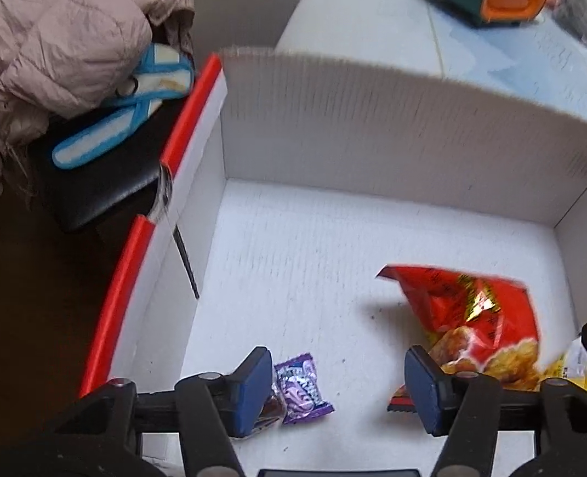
Give me the depth of the red bag at 475,321.
A: 18.3 centimeters B: 12.0 centimeters C: 7.8 centimeters
A
Estimate the distance from the camera to the box at 398,122.
A: 24.8 centimeters B: 110.5 centimeters C: 40.8 centimeters D: 67.1 centimeters
A
What's the depth to the purple candy at 301,389?
A: 42.5 centimeters B: 21.0 centimeters
B
